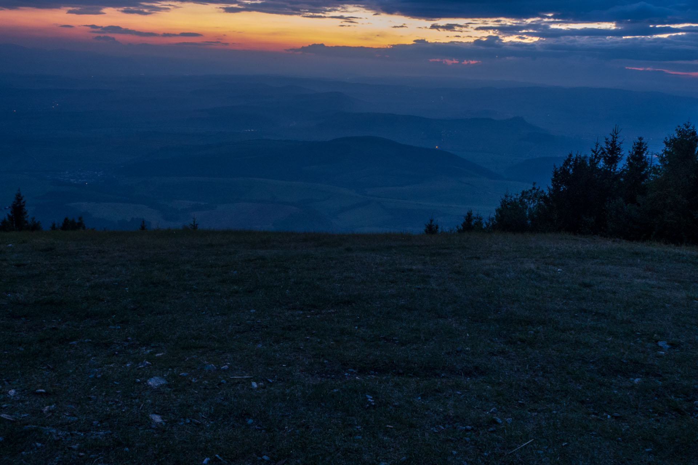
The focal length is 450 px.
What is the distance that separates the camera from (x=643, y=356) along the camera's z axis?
758cm

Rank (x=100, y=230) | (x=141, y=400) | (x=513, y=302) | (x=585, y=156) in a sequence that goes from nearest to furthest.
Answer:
(x=141, y=400)
(x=513, y=302)
(x=100, y=230)
(x=585, y=156)

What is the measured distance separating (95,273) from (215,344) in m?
6.46

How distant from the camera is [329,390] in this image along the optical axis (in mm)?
6336

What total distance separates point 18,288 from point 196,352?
20.0 ft

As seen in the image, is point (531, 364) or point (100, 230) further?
point (100, 230)

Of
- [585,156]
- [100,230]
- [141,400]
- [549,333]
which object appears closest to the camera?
[141,400]

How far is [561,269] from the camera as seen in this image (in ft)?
44.0

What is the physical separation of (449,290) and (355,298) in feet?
7.81

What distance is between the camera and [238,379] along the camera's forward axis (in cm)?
667

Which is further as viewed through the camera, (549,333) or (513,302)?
(513,302)

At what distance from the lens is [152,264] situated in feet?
44.9

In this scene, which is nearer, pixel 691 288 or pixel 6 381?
pixel 6 381

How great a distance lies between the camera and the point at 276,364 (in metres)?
7.21

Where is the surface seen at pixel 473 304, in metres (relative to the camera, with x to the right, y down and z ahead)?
(2.78, 1.62, 10.18)

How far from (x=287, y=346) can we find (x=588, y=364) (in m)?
4.98

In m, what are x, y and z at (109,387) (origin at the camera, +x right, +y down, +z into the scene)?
(-3.31, 2.14, 6.28)

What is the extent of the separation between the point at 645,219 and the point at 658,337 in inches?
588

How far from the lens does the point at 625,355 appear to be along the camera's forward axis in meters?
7.60

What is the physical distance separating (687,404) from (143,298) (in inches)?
403

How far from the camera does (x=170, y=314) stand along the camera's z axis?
948 cm

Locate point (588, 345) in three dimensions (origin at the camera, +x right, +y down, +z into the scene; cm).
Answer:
(423, 199, 803)

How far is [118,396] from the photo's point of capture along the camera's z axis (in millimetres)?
6012
